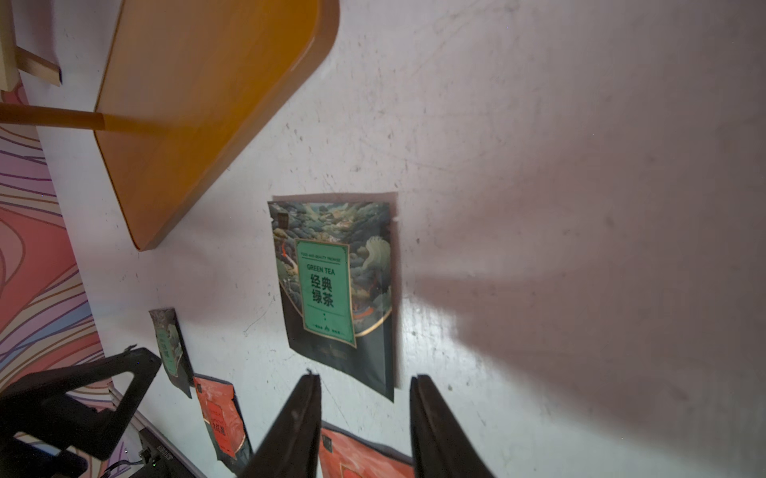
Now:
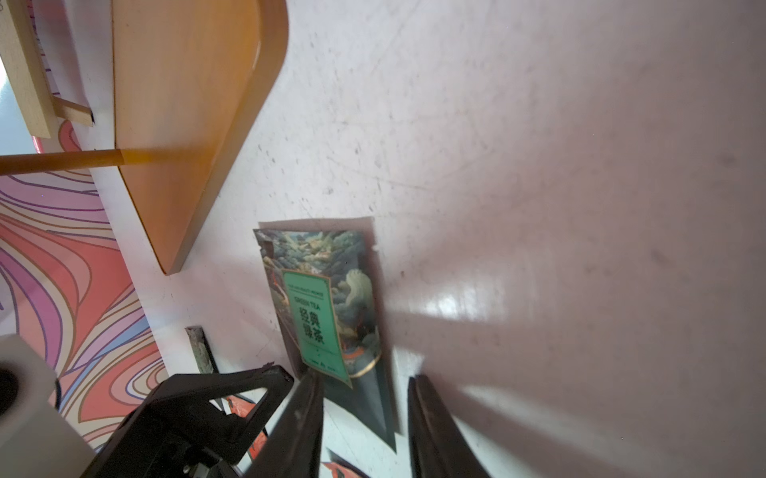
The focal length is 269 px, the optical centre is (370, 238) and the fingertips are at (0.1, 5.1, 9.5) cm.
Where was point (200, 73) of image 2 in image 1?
[238, 51]
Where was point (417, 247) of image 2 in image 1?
[434, 218]
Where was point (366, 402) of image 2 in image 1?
[367, 360]
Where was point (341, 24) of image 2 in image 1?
[390, 33]
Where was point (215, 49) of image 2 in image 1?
[262, 32]
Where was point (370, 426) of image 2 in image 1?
[367, 383]
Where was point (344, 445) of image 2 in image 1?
[335, 409]
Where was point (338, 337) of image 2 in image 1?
[350, 299]
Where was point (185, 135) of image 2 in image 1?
[201, 110]
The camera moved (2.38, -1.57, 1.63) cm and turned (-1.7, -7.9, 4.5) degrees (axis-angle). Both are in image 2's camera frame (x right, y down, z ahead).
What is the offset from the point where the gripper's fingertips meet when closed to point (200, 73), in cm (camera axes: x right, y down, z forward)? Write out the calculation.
Match in image 1: (238, 51)
Lens distortion: small
Corrected for the turn = (238, 51) rotated by (1.7, 7.9, -4.5) degrees = (266, 60)
Disparity in x = 266 - 200 = 66 px
Pixels from centre = 266 - 370 = -104 px
Depth = (focal length · move right - pixels from centre · move ahead) / disparity = (269 · 2.38 - (-104) · 1.63) / 66 = (640.22 - (-169.52)) / 66 = 809.74 / 66 = 12.3 cm
Right of the camera ≈ -7.8 cm
Down from the camera ≈ -7.1 cm
From the fingertips = (right, down, depth) - fingertips = (-7.8, -7.1, 12.3) - (0.1, 5.1, 9.5) = (-7.9, -12.2, 2.8) cm
If I closed now, would that point be between the fingertips? no
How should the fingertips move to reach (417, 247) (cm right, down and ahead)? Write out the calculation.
Match in image 1: (434, 218)
Lens distortion: small
Corrected for the turn = (434, 218) rotated by (1.7, 7.9, -4.5) degrees = (473, 202)
Disparity in x = 473 - 417 = 56 px
Pixels from centre = 473 - 370 = 103 px
Depth = (focal length · move right - pixels from centre · move ahead) / disparity = (269 · 2.38 - 103 · 1.63) / 56 = (640.22 - 167.89) / 56 = 472.33 / 56 = 8.4 cm
Right of the camera = (x - centre x) · depth / focal length = (417 - 370) · 8.4 / 269 = 1.5 cm
Down from the camera = (y - centre y) · depth / focal length = (247 - 238) · 8.4 / 269 = 0.3 cm
From the fingertips = (right, down, depth) - fingertips = (1.5, 0.3, 8.4) - (0.1, 5.1, 9.5) = (1.4, -4.8, -1.1) cm
If I closed now, would that point be between the fingertips? no
